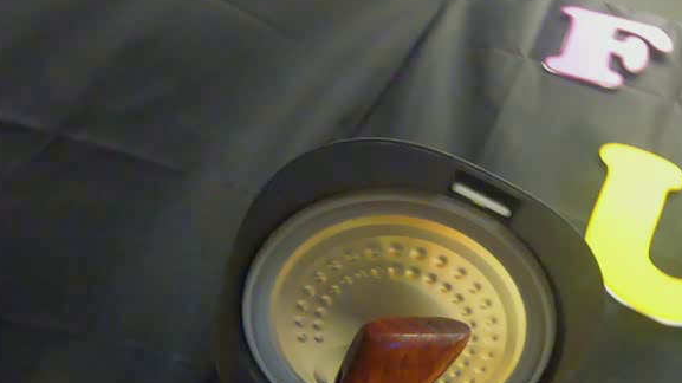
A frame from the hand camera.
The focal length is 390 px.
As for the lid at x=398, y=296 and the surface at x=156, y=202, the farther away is the surface at x=156, y=202.
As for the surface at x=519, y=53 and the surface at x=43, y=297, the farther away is the surface at x=519, y=53.
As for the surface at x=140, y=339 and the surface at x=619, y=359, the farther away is the surface at x=140, y=339.
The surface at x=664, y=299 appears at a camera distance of 448 millimeters.
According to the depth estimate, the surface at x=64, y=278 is 512 millimeters from the camera.
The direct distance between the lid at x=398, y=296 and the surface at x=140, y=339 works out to 648 millimeters.
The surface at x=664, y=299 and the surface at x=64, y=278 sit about 1031 millimeters from each other.
